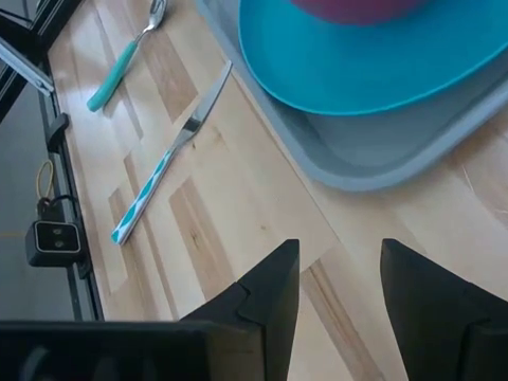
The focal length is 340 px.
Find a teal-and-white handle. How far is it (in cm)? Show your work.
Pixel: (123, 229)
Endpoints: (115, 241), (173, 154)
Span in the image = sqrt((173 - 115)^2 + (241 - 154)^2) = 105 px
True span ≈ 11.7 cm
Depth = focal length * true span / span in the image = 340 * 11.7 / 105 = 37.9 cm
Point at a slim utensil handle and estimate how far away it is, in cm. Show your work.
Pixel: (102, 95)
Endpoints: (91, 111), (137, 45)
Span in the image = sqrt((137 - 91)^2 + (111 - 45)^2) = 80 px
True span ≈ 11.1 cm
Depth = focal length * true span / span in the image = 340 * 11.1 / 80 = 47.2 cm
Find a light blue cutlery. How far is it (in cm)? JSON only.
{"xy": [194, 123], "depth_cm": 36.1}
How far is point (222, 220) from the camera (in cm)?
31.2
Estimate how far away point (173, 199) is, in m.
0.35
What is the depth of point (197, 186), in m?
0.34
